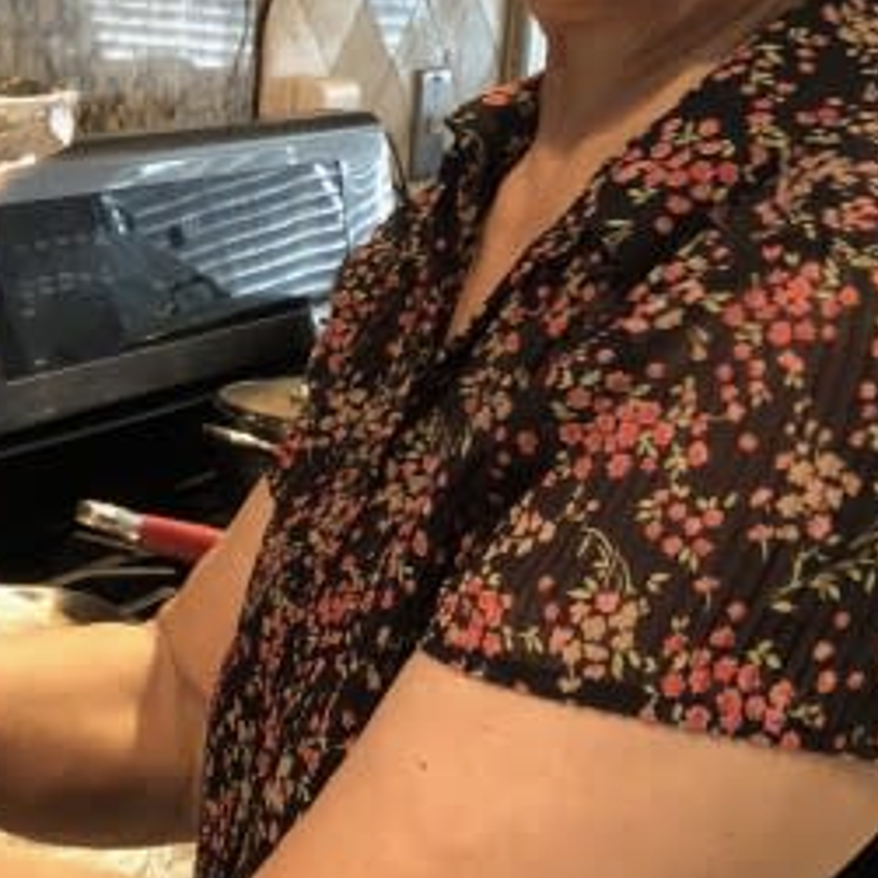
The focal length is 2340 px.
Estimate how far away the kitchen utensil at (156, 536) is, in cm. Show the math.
Opposite edges: (74, 514), (215, 546)
True size ≈ 9.9 cm
Apparent size = √((215 − 74)² + (546 − 514)²) = 145 px
Distance = focal length × true size ÷ apparent size = 2340 × 9.9 ÷ 145 = 159.8 cm
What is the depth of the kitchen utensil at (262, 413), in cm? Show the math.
Opposite edges: (215, 402), (305, 402)
True size ≈ 7.6 cm
Apparent size = 305 − 215 = 90 px
Distance = focal length × true size ÷ apparent size = 2340 × 7.6 ÷ 90 = 197.6 cm
